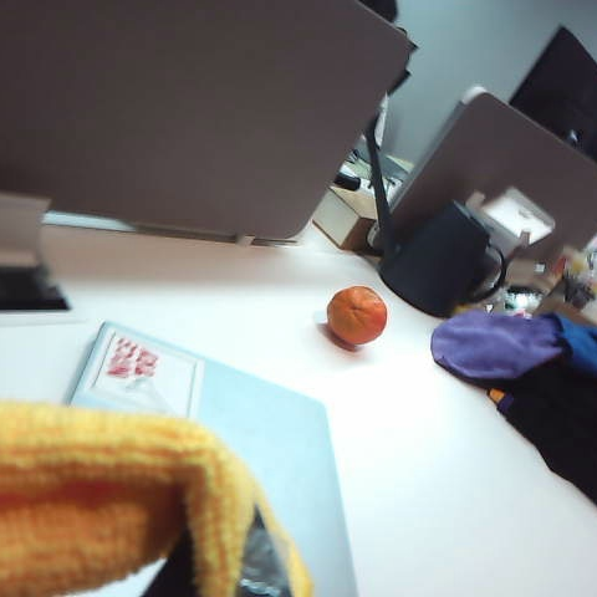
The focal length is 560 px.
From the camera's view, which of the two is not the leftmost: the yellow rag at 40,499 or the black kettle at 443,261? The black kettle.
Measuring each object's horizontal distance from the right edge of the image, which is closer, the yellow rag at 40,499 or the black kettle at 443,261? The black kettle.
